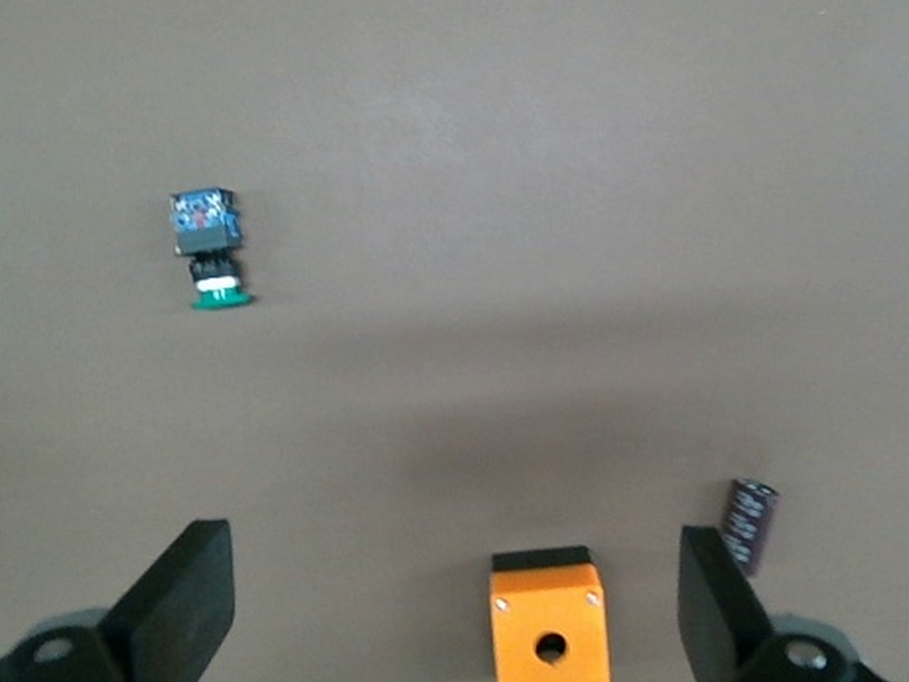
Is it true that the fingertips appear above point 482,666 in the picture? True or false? True.
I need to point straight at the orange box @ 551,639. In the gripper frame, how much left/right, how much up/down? Right: 0.039 metres / down: 0.227 metres.
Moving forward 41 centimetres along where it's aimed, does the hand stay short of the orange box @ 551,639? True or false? False.
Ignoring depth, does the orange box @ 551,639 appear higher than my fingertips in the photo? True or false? False.
